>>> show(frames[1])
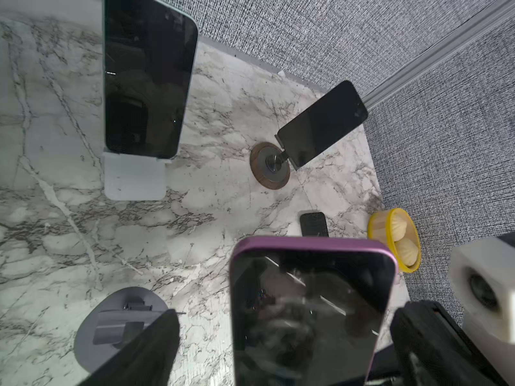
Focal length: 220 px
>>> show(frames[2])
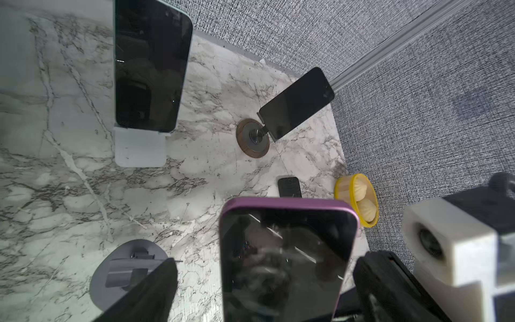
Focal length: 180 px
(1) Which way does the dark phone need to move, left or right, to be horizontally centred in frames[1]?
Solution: right
